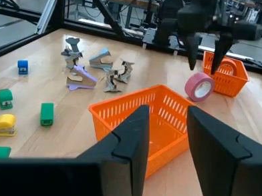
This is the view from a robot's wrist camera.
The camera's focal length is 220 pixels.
<question>From fingertips to the roll at (199, 86), what's the distance?
A) 37.0 centimetres
B) 74.7 centimetres</question>
<answer>A)</answer>
